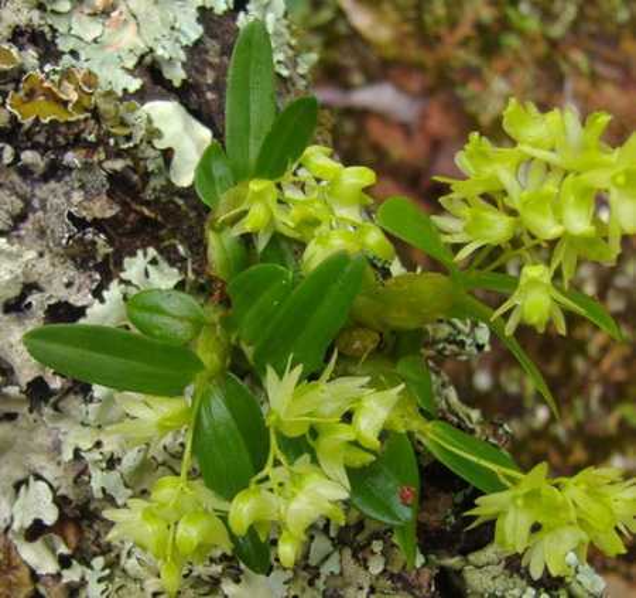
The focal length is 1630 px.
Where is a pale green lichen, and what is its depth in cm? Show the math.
Position in the image: (178, 137)
Endpoints: (164, 101), (191, 183)
Span in the image = √((191 − 164)² + (183 − 101)²) = 86 px
Actual span ≈ 1.7 cm
Distance from the camera = focal length × actual span ÷ span in the image = 1630 × 1.7 ÷ 86 = 32.2 cm
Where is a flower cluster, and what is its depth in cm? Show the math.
Position in the image: (330, 447)
Endpoints: (265, 536), (355, 376)
Span in the image = √((355 − 265)² + (536 − 376)²) = 184 px
Actual span ≈ 3.0 cm
Distance from the camera = focal length × actual span ÷ span in the image = 1630 × 3.0 ÷ 184 = 26.6 cm
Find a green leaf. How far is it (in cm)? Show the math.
Position in the image: (113, 358)
Endpoints: (24, 339), (195, 373)
Span in the image = √((195 − 24)² + (373 − 339)²) = 174 px
Actual span ≈ 2.9 cm
Distance from the camera = focal length × actual span ÷ span in the image = 1630 × 2.9 ÷ 174 = 27.2 cm
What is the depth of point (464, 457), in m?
0.285
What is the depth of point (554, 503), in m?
0.265
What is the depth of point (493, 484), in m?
0.284
